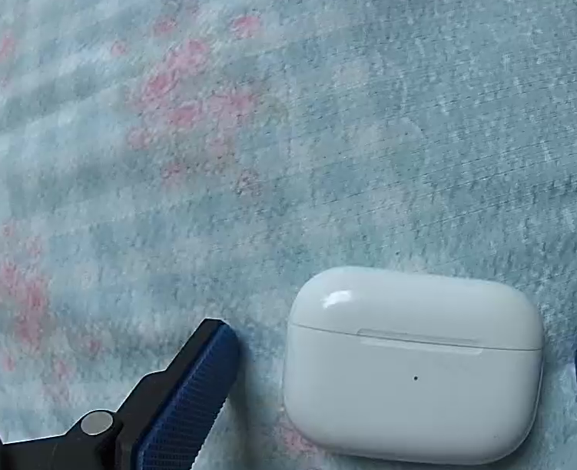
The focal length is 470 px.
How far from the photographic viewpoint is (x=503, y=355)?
0.289 feet

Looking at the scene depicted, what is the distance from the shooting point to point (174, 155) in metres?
0.128

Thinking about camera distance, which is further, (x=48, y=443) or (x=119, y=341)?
(x=119, y=341)

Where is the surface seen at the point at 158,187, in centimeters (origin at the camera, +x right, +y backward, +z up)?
(-3.6, -12.8, 1.2)

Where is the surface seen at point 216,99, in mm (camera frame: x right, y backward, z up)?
(-21, -126, 36)

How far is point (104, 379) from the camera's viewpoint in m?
0.129

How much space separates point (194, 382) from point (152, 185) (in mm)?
58

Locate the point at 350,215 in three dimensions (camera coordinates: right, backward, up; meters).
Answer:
(0.015, -0.113, 0.005)

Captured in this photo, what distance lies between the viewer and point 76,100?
0.140 meters

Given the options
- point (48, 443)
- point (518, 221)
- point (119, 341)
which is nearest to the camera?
point (48, 443)

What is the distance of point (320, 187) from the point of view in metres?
0.116

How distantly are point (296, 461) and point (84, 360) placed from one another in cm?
6.9

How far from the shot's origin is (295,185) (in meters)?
0.118

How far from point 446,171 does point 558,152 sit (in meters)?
0.029

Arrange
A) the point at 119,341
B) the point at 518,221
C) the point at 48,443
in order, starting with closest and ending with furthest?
the point at 48,443
the point at 518,221
the point at 119,341

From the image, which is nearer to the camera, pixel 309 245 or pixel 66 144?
pixel 309 245

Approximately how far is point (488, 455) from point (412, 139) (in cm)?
7.6

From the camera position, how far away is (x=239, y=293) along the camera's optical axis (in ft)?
0.391

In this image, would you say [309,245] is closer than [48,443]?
No

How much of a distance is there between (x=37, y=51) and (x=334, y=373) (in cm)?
15.0

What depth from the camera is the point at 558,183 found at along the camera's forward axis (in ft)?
0.329

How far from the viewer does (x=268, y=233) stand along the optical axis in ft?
0.389

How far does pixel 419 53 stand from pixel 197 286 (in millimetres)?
83
